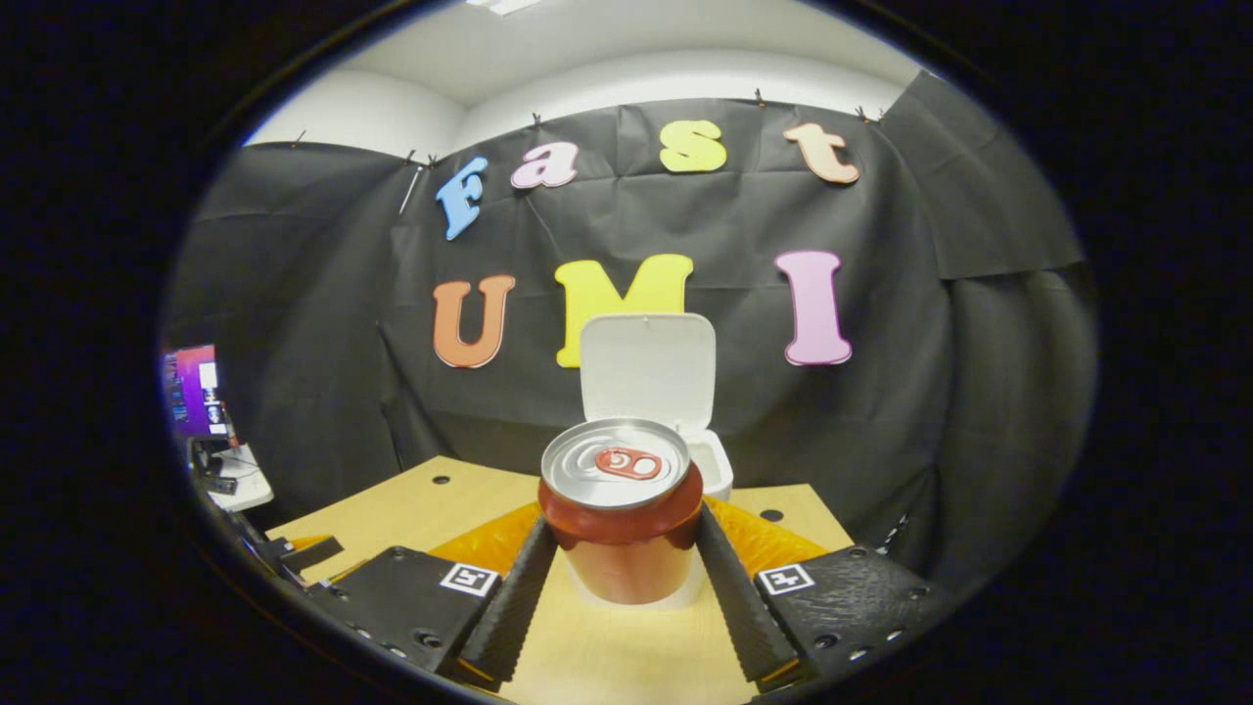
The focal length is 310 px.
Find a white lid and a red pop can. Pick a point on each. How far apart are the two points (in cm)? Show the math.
White lid: pixel (646, 351), depth ≈ 43.6 cm
Red pop can: pixel (620, 476), depth ≈ 10.7 cm
Gap across the image ≈ 7.2 cm
Depth gap = 43.6 − 10.7 = 32.9 cm
Distance = √(gap across the image² + depth gap²) = √(7.2² + 32.9²) = 33.7 cm
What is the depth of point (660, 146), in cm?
71.3
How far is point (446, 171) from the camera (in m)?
0.839
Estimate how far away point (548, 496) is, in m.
0.107
